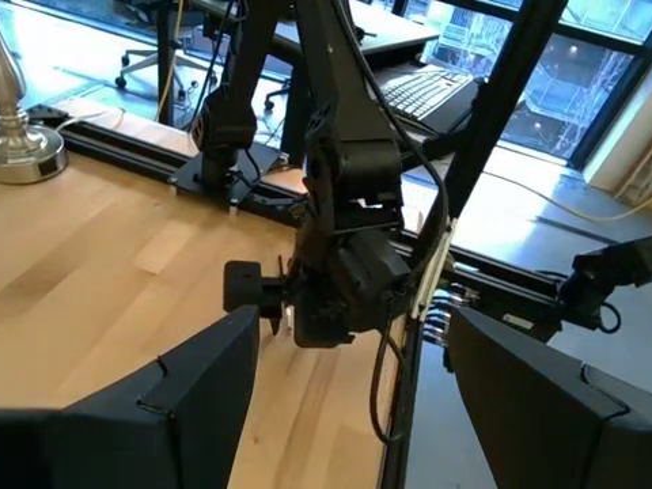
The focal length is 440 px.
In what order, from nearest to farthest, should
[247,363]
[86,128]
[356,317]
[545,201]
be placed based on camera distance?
[247,363]
[356,317]
[86,128]
[545,201]

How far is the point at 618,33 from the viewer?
296.5 centimetres

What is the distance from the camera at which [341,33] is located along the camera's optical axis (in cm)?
38.3

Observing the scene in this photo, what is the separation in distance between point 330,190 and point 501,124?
0.291 meters

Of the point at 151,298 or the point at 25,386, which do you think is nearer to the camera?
the point at 25,386

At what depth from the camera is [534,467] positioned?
0.073 metres

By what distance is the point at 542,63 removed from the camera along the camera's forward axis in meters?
3.177

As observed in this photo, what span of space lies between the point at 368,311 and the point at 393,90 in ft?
2.677

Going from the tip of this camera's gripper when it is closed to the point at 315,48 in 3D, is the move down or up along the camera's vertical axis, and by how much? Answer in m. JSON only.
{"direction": "up", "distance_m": 0.188}

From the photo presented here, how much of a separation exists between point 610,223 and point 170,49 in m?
2.805

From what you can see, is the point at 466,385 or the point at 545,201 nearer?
the point at 466,385

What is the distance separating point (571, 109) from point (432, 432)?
2882 mm

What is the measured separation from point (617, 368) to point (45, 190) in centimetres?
212.8

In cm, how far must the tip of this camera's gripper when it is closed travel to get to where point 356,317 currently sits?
28.0

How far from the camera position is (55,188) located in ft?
2.168

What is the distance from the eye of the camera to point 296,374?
1.666ft

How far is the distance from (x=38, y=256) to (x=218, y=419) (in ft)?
1.955

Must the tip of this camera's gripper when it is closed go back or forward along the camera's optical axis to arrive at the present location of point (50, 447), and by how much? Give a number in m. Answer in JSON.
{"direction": "back", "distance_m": 0.075}

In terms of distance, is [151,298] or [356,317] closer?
[356,317]

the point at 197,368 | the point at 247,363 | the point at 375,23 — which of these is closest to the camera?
the point at 197,368

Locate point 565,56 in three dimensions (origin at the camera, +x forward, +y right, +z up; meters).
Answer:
(3.117, 1.674, 1.315)

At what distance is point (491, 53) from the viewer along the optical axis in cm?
310.9

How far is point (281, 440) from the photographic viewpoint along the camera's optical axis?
0.444 m

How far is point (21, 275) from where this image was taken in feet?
1.724

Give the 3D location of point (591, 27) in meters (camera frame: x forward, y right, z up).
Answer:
(2.991, 1.778, 1.452)

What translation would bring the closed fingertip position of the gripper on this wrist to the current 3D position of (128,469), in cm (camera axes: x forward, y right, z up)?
(-6.3, -2.8, -0.4)

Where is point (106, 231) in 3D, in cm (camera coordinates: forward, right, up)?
(61.7, -31.4, 1.8)
